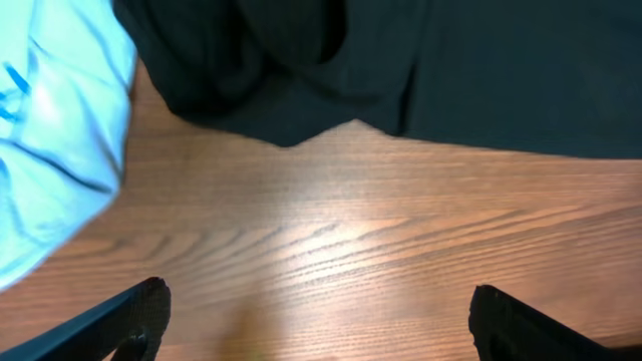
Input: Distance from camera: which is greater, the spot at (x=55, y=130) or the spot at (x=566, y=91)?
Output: The spot at (x=566, y=91).
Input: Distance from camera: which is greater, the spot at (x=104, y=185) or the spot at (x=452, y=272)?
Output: The spot at (x=452, y=272).
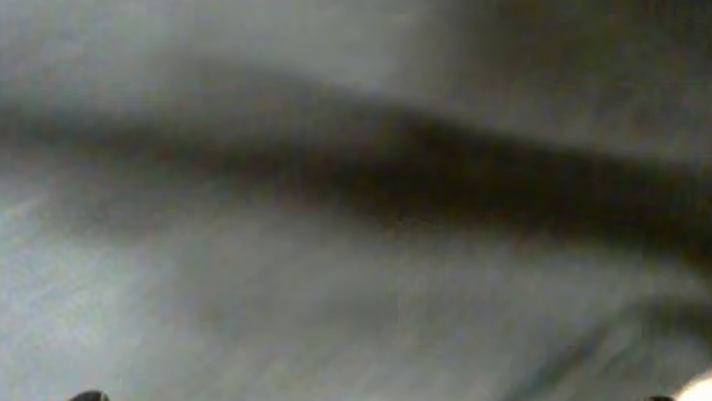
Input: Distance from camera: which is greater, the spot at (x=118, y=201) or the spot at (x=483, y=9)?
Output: The spot at (x=118, y=201).
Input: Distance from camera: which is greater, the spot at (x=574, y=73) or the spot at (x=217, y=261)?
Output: The spot at (x=217, y=261).
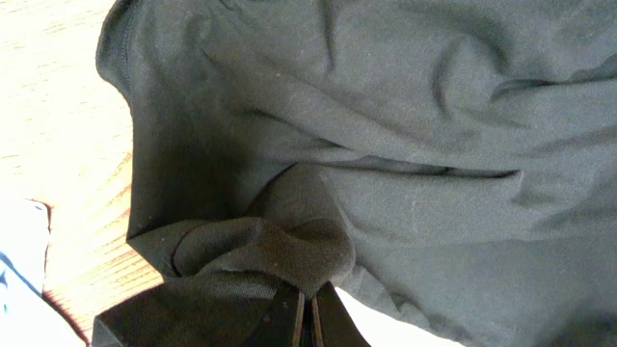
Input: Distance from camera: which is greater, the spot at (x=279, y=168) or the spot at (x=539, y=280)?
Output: The spot at (x=539, y=280).
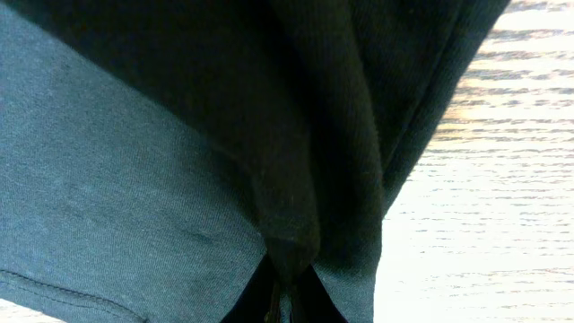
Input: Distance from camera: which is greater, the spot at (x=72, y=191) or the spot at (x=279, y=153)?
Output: The spot at (x=72, y=191).
